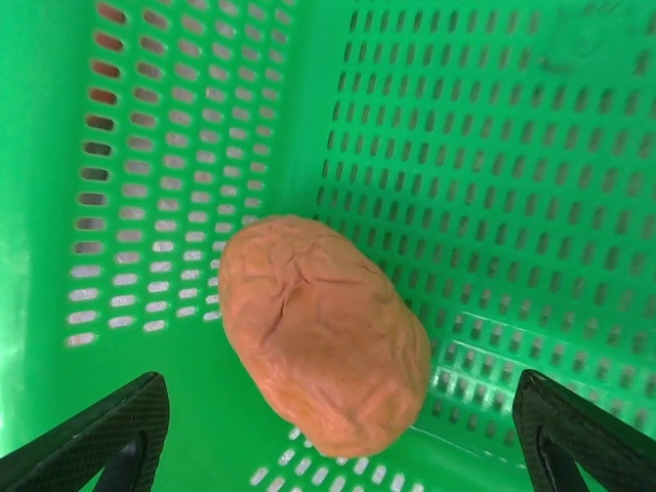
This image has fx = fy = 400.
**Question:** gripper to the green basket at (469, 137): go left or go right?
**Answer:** Right

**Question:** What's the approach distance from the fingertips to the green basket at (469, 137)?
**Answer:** 0.074 m

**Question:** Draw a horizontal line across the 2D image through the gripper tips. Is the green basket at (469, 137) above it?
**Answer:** Yes

